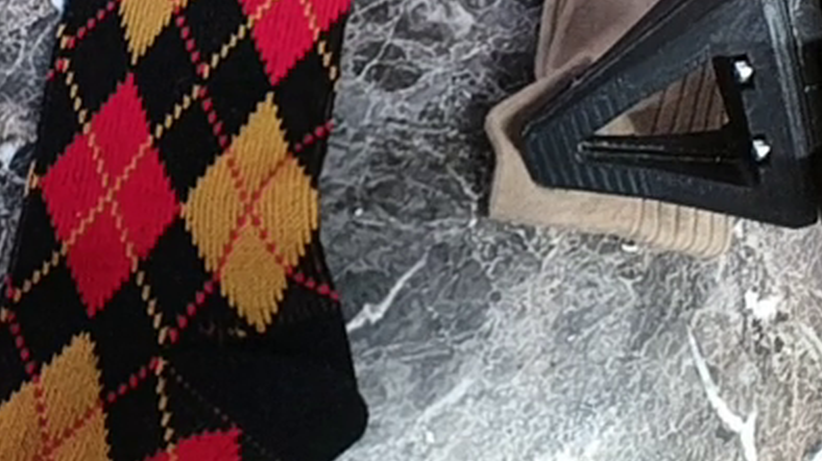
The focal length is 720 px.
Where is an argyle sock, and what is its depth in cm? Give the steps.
Position in the image: (172, 240)
Opposite edges: (20, 216), (340, 308)
Apparent size = √((340 - 20)² + (308 - 216)²) = 333 px
Actual size ≈ 8.2 cm
Distance from the camera = focal length · actual size / apparent size = 720 · 8.2 / 333 = 17.7 cm
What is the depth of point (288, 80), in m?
0.19
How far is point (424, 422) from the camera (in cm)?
18.0
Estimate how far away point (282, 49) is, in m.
0.19
